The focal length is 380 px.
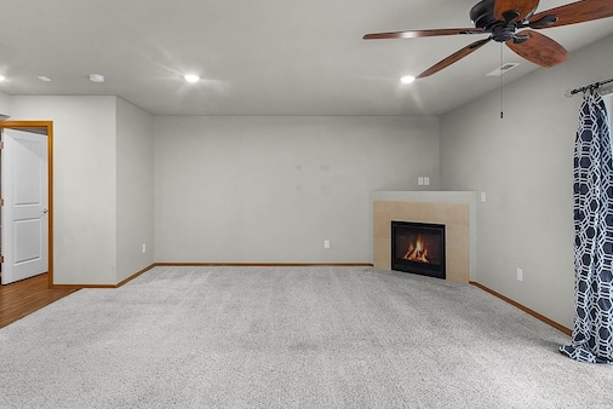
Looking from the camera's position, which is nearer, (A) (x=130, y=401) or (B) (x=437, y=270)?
(A) (x=130, y=401)

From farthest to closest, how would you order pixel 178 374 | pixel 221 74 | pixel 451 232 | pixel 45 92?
1. pixel 451 232
2. pixel 45 92
3. pixel 221 74
4. pixel 178 374

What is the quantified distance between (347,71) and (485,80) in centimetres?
157

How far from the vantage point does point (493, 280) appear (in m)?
4.64

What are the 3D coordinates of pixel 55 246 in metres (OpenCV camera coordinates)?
(-3.20, 0.53, 4.70)

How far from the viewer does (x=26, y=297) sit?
170 inches

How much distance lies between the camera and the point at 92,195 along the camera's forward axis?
4668mm

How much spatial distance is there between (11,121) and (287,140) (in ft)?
12.2

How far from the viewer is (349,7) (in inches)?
94.8

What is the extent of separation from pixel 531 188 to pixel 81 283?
17.3ft

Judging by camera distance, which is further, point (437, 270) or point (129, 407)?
point (437, 270)

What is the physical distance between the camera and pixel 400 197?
571cm

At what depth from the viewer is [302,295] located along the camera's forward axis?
14.5 ft

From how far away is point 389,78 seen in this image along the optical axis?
3998 millimetres

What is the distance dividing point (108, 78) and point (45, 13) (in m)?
1.47

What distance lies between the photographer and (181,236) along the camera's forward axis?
5977 mm

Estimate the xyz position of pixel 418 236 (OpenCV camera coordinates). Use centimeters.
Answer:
(161, 46, 558)

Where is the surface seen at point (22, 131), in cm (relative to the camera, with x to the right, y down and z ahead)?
(-391, -101, 500)

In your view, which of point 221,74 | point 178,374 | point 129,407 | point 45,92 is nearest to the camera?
point 129,407

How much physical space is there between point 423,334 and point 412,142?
362 cm

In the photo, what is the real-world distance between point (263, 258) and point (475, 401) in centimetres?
415

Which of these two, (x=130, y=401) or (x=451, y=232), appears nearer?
(x=130, y=401)

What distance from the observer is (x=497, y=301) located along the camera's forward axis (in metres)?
4.29
